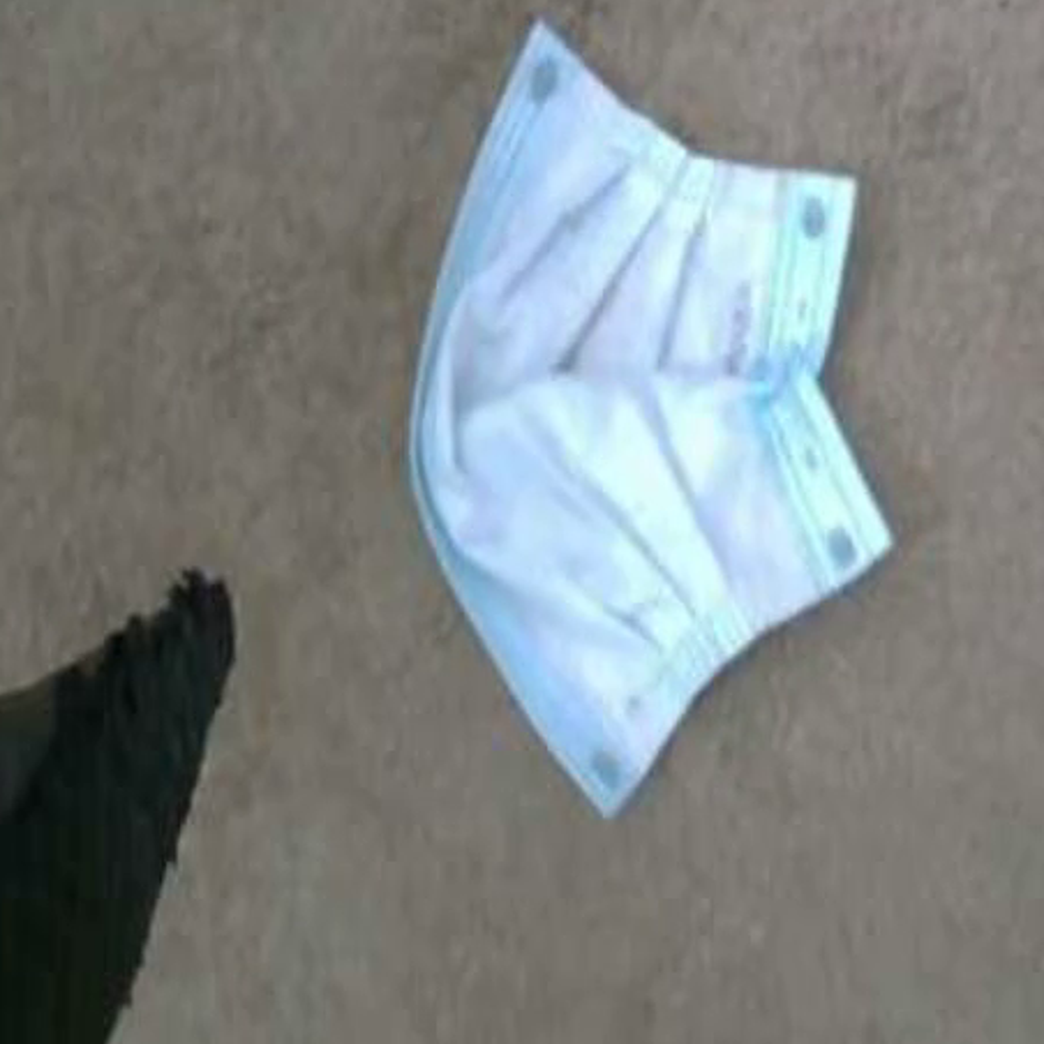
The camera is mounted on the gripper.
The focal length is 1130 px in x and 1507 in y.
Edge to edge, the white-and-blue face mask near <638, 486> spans 10.0 cm.
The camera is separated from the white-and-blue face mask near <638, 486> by 27.2 cm.
